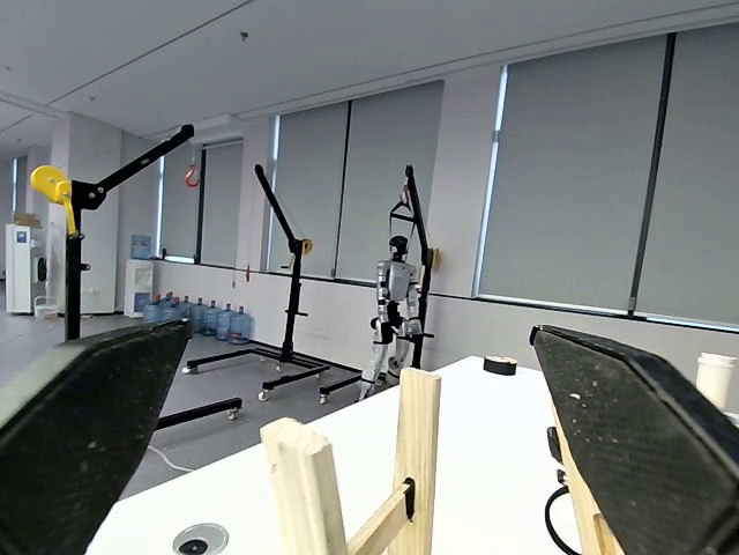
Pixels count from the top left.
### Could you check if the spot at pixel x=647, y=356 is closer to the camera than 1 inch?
no

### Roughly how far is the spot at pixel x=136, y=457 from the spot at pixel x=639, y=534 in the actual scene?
3.9 inches

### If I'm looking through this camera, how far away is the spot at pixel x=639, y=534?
2.4 inches

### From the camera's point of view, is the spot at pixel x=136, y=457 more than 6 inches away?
no

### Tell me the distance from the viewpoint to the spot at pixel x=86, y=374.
2.4 inches

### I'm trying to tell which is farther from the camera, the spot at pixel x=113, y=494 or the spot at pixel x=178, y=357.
the spot at pixel x=178, y=357

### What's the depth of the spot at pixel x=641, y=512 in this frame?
2.4 inches

